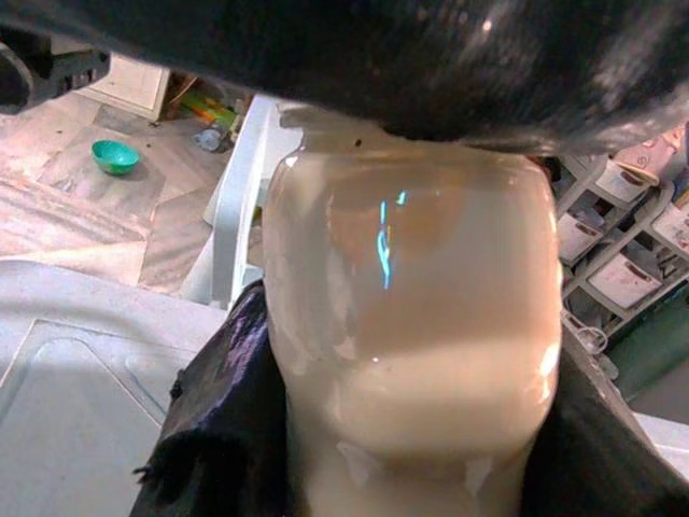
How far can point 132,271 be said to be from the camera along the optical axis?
107.4 cm

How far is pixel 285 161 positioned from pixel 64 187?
134.1 cm

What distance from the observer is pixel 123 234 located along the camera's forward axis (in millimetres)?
1144

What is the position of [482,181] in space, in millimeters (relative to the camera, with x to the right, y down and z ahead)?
(18, -9, 57)

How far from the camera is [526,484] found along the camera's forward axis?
0.060m

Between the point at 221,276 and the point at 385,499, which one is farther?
the point at 221,276

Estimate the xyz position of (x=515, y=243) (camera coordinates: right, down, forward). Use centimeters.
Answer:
(2.2, -0.1, 5.7)

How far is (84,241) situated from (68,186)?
21.3cm

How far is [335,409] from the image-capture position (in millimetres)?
56

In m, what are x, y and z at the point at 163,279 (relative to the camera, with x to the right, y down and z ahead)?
(-0.456, 0.062, 1.096)

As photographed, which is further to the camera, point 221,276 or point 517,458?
point 221,276

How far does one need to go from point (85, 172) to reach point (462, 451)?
143.2 cm

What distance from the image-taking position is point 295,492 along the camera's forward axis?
0.199 ft

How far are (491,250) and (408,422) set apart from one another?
0.024m

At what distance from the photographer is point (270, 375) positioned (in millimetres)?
58

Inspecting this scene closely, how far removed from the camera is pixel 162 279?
3.589ft

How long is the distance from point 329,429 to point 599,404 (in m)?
0.035

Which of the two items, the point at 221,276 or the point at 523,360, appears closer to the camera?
the point at 523,360

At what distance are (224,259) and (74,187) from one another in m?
0.920

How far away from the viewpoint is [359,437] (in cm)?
5.5

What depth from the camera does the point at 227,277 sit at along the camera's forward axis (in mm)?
529
